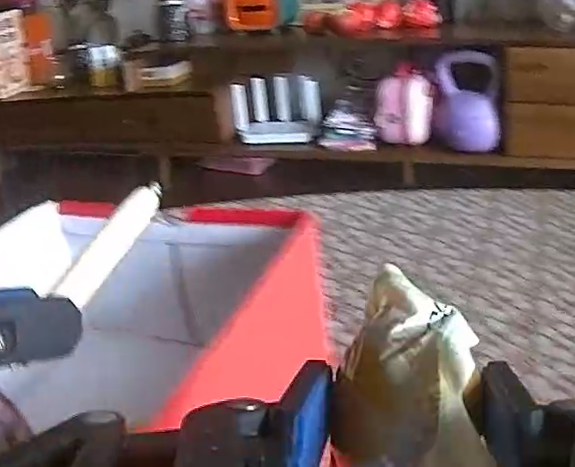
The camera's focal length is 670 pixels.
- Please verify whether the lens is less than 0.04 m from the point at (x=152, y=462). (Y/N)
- N
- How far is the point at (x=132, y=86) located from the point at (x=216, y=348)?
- ~1.859 m
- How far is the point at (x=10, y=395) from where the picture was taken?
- ~0.427 m
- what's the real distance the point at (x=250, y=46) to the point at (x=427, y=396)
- ~1.797 m
